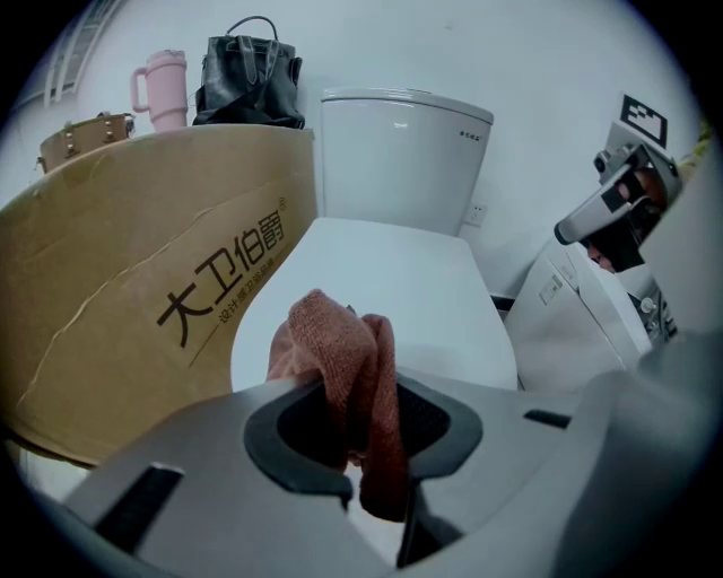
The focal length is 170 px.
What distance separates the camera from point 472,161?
0.881ft

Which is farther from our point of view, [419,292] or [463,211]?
[463,211]

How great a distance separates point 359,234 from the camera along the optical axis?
33.2 centimetres

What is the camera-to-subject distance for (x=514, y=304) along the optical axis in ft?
2.086

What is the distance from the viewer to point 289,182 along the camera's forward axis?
38.2 centimetres

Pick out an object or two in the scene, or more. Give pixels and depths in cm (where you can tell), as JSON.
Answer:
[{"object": "box", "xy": [136, 294]}, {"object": "pink cup", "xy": [165, 92]}, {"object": "red cloth", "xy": [338, 351], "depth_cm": 7.8}, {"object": "toilet", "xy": [384, 282], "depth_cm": 25.5}, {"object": "black bag", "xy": [250, 73]}]

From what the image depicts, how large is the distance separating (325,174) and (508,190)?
1.983 ft

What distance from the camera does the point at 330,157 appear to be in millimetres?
314

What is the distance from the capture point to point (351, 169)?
32.6 centimetres

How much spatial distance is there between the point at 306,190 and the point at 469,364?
56.9 centimetres

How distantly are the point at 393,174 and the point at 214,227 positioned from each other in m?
0.350

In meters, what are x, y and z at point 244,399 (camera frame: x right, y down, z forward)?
(-0.050, 0.049, 0.057)

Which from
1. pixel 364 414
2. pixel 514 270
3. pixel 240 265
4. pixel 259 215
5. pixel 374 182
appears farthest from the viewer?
pixel 514 270

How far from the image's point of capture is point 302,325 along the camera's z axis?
83 millimetres

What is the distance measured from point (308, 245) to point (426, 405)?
303 mm

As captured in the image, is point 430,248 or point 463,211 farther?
point 463,211

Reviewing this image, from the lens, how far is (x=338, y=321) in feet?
0.287

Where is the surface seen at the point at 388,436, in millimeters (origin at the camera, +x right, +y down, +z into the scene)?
(12, 69, 63)
